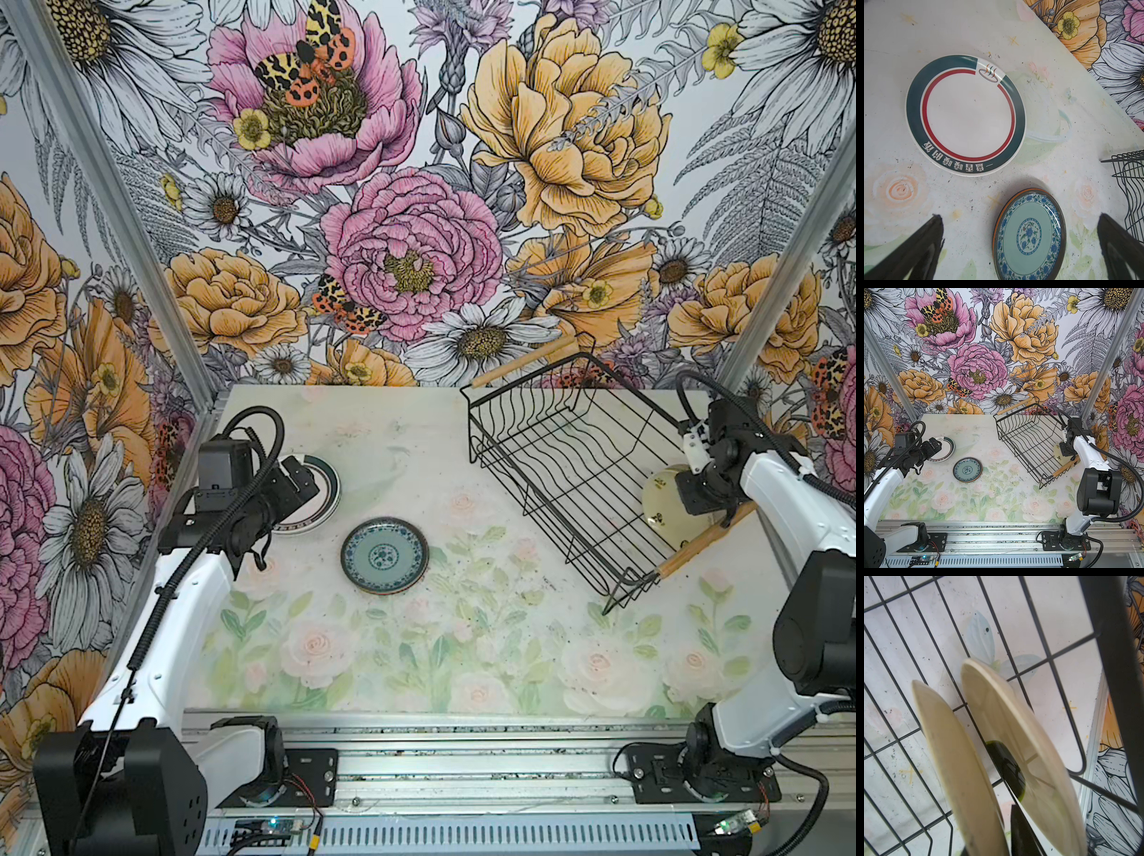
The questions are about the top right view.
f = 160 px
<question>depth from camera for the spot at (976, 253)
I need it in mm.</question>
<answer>259</answer>
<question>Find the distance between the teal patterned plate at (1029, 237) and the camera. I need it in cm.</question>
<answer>27.9</answer>
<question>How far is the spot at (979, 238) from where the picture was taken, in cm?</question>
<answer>26.4</answer>
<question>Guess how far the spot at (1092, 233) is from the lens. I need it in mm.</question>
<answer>362</answer>
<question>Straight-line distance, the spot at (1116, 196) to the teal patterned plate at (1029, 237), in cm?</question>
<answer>31.0</answer>
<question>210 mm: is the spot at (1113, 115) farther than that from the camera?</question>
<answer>yes</answer>
